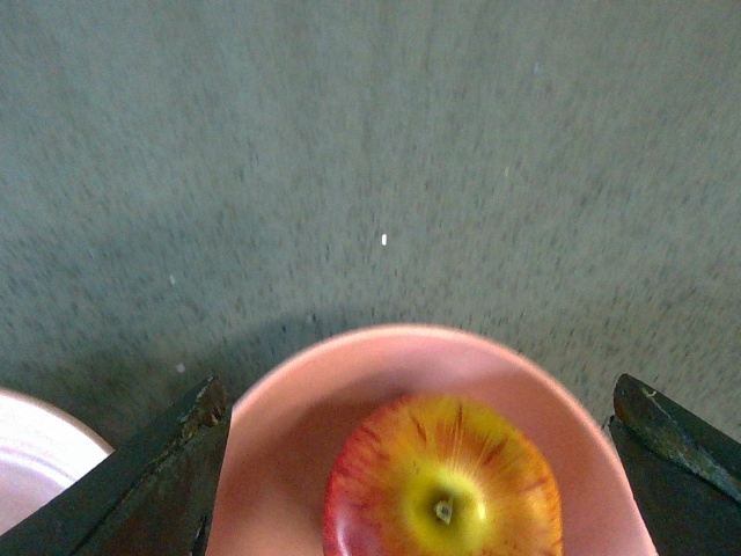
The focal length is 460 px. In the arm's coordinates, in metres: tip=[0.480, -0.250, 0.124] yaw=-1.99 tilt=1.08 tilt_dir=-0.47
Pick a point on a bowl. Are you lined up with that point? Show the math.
Bowl: pixel (291, 417)
Where the gripper would land, going straight down: (386, 424)
Error right in the picture: about -0.028 m
Error up in the picture: about 0.008 m
Picture right, in the arm's axes = (cos(yaw), sin(yaw)) = (cos(-1.99), sin(-1.99)) = (-0.407, -0.913)
Picture up, in the arm's axes = (-sin(yaw), cos(yaw)) = (0.913, -0.407)
Move = error right * picture right + error up * picture up = -0.028 * (-0.407, -0.913) + 0.008 * (0.913, -0.407) = (0.019, 0.022) m
Goal = tip + move = (0.480, -0.250) + (0.019, 0.022) = (0.499, -0.228) m
Distance to move = sqrt(0.019^2 + 0.022^2) = 0.029 m
Lined up (within 0.02 m)? 0.029 >= 0.02, so no
